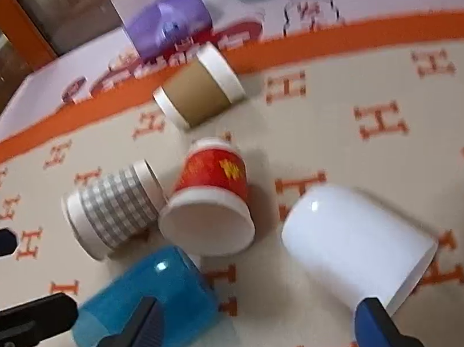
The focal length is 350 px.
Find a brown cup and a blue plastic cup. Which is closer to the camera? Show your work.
Brown cup: at (199, 93), depth ≈ 34.2 cm
Blue plastic cup: at (168, 278), depth ≈ 22.6 cm
Depths: 22.6 < 34.2
Closer to the camera: blue plastic cup
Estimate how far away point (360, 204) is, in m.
0.217
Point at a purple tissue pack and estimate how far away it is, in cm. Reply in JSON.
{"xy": [168, 21], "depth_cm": 48.3}
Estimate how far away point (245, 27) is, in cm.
48.0
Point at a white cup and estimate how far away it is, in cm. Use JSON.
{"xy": [356, 247], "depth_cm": 20.1}
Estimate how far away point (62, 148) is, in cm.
45.8
